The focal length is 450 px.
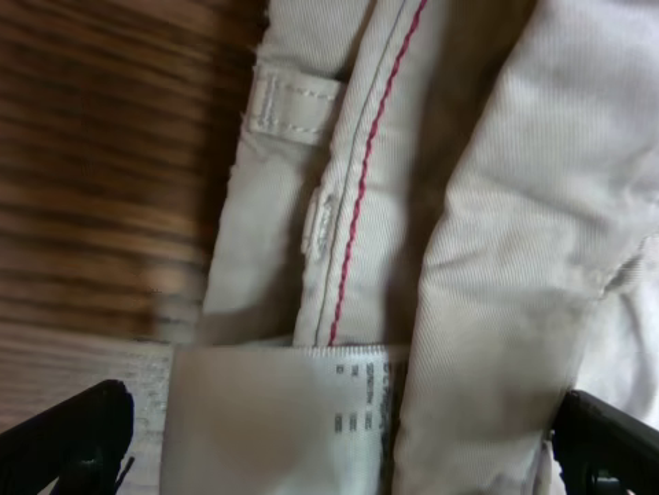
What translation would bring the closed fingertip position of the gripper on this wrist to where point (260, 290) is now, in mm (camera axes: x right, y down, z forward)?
(-19, -24, 11)

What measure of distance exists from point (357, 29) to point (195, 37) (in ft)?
0.12

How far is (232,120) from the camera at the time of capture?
10.3 cm

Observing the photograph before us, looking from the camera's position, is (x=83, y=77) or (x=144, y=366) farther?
(x=144, y=366)

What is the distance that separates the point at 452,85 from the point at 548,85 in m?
0.02

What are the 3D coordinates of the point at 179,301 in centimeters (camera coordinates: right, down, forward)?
(-3.7, 1.4, 11.3)

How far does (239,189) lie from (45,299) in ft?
0.17

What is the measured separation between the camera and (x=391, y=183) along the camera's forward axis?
0.10 m

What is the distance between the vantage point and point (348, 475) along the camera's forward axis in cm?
9.1

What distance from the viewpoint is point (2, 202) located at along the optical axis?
10.0cm

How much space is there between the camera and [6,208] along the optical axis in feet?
0.33

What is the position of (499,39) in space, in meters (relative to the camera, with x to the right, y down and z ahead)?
(0.038, -0.046, 0.098)

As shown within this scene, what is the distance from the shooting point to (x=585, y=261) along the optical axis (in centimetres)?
9.5

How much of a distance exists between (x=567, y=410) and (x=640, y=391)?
0.05 meters

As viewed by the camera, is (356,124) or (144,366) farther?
(144,366)

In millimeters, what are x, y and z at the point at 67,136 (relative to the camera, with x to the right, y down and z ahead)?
(-57, -24, 98)

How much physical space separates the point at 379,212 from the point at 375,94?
0.03 meters

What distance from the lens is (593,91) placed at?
0.09m

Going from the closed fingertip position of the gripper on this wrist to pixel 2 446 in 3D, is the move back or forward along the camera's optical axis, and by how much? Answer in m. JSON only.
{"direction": "back", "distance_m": 0.029}

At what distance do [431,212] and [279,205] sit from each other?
1.35 inches

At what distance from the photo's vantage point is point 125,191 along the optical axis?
0.10m

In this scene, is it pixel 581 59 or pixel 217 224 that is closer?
pixel 581 59

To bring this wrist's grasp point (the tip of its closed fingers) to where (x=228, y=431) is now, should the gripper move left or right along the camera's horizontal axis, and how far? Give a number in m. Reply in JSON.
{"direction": "left", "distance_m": 0.022}

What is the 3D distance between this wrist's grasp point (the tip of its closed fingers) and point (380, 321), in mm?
20

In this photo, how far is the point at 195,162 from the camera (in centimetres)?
10.4
